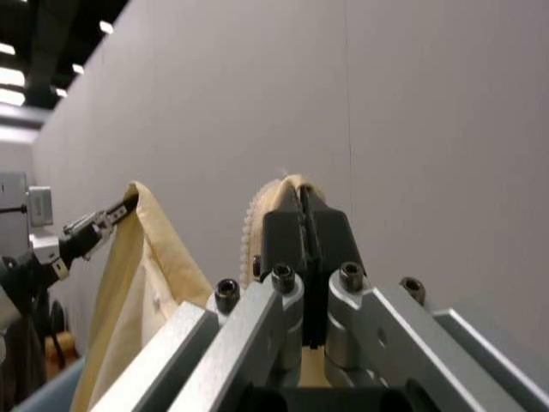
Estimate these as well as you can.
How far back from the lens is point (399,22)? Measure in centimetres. 63.3
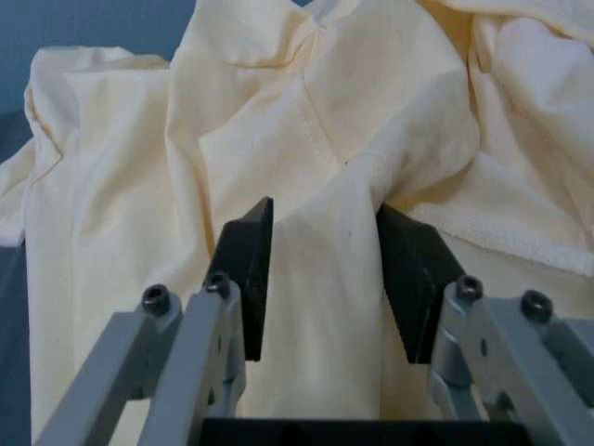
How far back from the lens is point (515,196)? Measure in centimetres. 14.1
